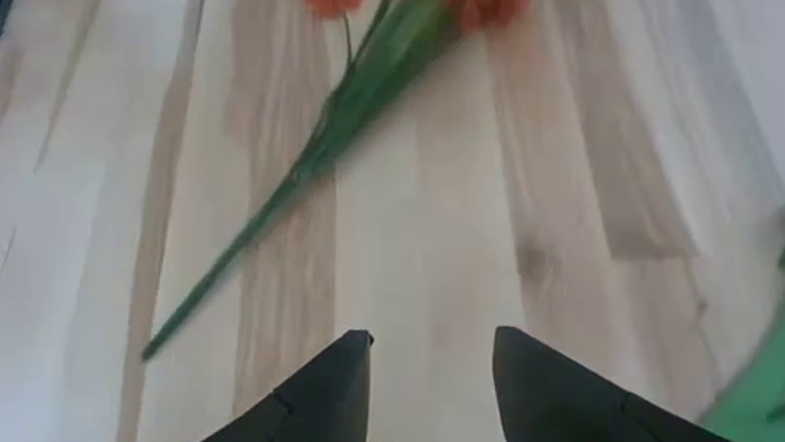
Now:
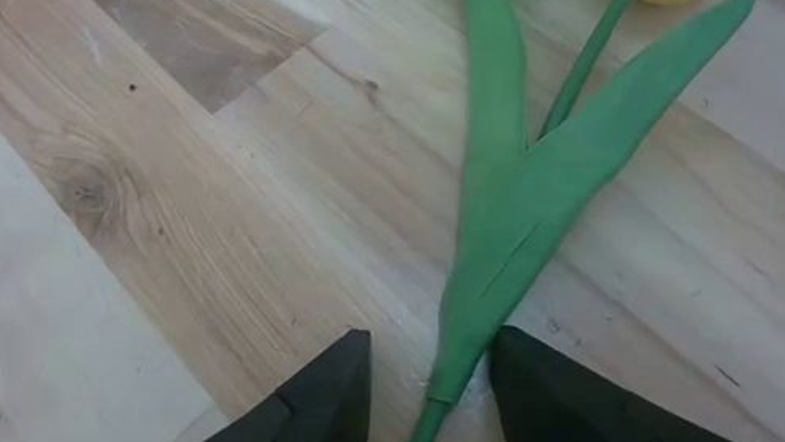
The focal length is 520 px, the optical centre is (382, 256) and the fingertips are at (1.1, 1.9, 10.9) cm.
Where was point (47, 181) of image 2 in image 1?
[517, 242]
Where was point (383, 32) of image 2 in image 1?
[728, 280]
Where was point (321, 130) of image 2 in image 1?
[662, 307]
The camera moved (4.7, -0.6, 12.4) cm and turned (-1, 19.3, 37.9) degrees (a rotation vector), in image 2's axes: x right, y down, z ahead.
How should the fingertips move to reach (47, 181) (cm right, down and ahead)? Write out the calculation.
Same point in image 1: (517, 242)
Lens distortion: small
Corrected for the turn = (517, 242) rotated by (1, -19.3, -37.9) degrees = (312, 211)
Parallax in x = 312 - 47 = 265 px
Pixels from centre = 312 - 382 = -70 px
Depth = (focal length * move right - pixels from centre * move ahead) / parallax = (520 * 4.7 - (-70) * 12.4) / 265 = (2444 - (-868)) / 265 = 3312 / 265 = 12.5 cm
Right of the camera = (x - centre x) * depth / focal length = (47 - 382) * 12.5 / 520 = -8.1 cm
Down from the camera = (y - centre y) * depth / focal length = (181 - 256) * 12.5 / 520 = -1.8 cm
Offset = (right, down, depth) - fingertips = (-8.1, -1.8, 12.5) - (1.1, 1.9, 10.9) = (-9.2, -3.7, 1.6) cm
Would closing now pinch that exact spot? no
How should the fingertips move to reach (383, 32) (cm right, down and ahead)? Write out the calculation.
Same point in image 1: (728, 280)
Lens distortion: small
Corrected for the turn = (728, 280) rotated by (1, -19.3, -37.9) degrees = (475, 132)
Parallax in y = 132 - 32 = 100 px
Pixels from centre = 132 - 256 = -124 px
Depth = (focal length * move down - pixels from centre * move ahead) / parallax = (520 * (-0.6) - (-124) * 12.4) / 100 = (-312 - (-1537.6)) / 100 = 1225.6 / 100 = 12.3 cm
Right of the camera = (x - centre x) * depth / focal length = (383 - 382) * 12.3 / 520 = 0.0 cm
Down from the camera = (y - centre y) * depth / focal length = (32 - 256) * 12.3 / 520 = -5.3 cm
Offset = (right, down, depth) - fingertips = (0.0, -5.3, 12.3) - (1.1, 1.9, 10.9) = (-1.1, -7.2, 1.4) cm
Would closing now pinch that exact spot? no
